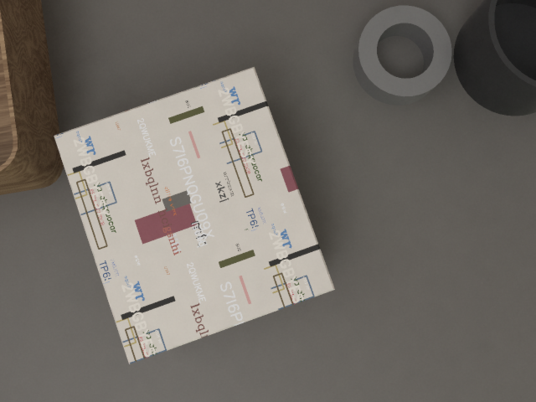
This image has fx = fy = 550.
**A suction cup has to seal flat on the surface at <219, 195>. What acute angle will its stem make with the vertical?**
0°

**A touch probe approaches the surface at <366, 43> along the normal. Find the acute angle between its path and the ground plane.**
90°

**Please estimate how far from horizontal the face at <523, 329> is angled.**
0°

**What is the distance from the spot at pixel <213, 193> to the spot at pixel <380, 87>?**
12 centimeters

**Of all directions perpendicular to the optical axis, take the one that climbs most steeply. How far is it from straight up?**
85°

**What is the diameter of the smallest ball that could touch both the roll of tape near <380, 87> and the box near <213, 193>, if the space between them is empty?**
6 centimeters

